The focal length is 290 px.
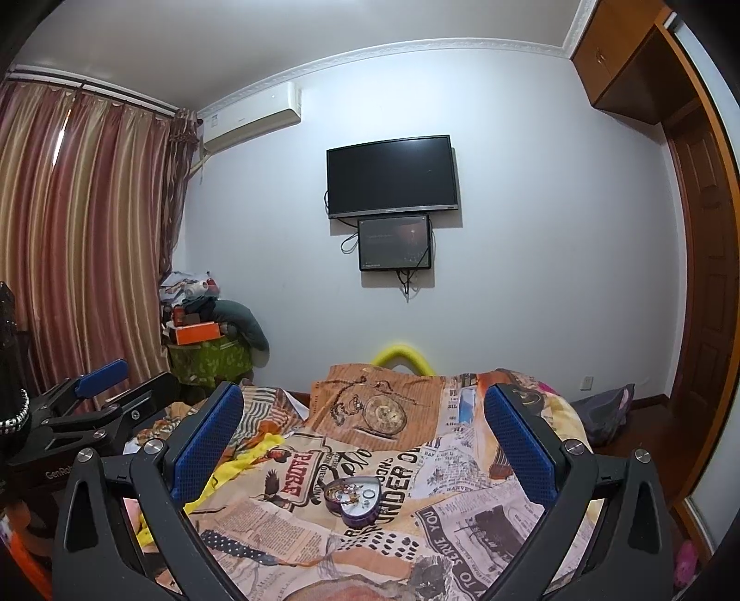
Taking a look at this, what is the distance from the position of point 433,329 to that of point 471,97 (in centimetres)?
145.1

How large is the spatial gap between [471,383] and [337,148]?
1.438 m

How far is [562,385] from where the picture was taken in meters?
1.379

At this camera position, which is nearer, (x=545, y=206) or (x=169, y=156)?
(x=545, y=206)

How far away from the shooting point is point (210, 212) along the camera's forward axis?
193.1 centimetres

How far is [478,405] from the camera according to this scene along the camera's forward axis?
805 mm

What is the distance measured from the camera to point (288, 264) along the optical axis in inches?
69.96

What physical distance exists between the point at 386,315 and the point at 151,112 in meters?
2.410

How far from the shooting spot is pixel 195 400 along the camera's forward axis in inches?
64.54

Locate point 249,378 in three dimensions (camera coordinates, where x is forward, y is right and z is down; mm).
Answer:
(1948, -816, 535)

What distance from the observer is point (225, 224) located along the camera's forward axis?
1898 millimetres

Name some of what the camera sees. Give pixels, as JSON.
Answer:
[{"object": "yellow cloth", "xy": [231, 467]}]

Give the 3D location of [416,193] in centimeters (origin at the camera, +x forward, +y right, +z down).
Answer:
(142.5, 30.1, -60.1)

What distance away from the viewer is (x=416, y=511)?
361 mm

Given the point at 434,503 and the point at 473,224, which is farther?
the point at 473,224

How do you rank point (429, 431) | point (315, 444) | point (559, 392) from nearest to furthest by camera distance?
point (315, 444), point (429, 431), point (559, 392)

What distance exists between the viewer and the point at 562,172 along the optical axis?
1.218 meters

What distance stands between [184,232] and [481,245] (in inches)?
88.51
